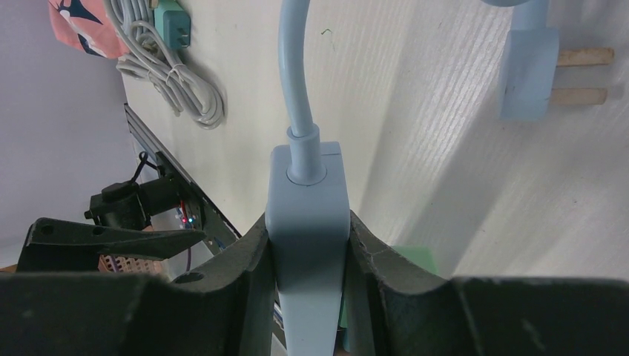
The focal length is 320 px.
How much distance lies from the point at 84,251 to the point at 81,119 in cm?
61.5

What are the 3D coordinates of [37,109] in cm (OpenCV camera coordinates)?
(-56.9, -14.4, 65.7)

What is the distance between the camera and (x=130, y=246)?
0.843 feet

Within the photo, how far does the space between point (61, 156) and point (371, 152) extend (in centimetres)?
79.8

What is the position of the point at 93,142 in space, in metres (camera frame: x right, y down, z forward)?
(-0.525, -0.089, 0.762)

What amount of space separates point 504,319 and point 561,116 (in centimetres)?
14.9

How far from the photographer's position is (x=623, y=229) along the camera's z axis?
13.8 cm

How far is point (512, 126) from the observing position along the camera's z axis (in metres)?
0.157

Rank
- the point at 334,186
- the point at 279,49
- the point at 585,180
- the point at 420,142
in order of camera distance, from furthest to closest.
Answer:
the point at 420,142 → the point at 585,180 → the point at 334,186 → the point at 279,49

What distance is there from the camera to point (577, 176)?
144 mm

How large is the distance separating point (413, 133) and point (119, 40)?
60.2cm

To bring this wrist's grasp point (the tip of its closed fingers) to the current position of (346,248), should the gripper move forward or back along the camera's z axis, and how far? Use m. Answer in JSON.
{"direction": "back", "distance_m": 0.039}

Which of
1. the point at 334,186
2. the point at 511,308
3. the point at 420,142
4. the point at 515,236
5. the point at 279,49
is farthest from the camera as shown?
the point at 420,142

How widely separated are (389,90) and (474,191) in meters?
0.080

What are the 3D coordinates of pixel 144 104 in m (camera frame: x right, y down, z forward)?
(-0.334, -0.149, 0.631)

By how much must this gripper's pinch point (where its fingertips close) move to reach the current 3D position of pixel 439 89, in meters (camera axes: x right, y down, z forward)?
(0.073, -0.067, 0.030)

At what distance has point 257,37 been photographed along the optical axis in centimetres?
28.9

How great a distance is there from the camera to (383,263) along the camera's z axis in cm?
8.4

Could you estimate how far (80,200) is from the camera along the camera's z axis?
81.1cm

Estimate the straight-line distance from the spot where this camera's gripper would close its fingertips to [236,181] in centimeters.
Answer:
28.6

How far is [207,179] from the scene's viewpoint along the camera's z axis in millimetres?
500

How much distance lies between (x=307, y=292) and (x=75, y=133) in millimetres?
818

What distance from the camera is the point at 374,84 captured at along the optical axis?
211 millimetres

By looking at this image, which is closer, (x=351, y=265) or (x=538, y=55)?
(x=351, y=265)

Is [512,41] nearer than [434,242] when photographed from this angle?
Yes

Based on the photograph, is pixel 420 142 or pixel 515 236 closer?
pixel 515 236

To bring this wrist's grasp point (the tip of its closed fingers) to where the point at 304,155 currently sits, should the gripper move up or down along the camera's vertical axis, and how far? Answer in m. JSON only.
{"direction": "up", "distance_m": 0.025}
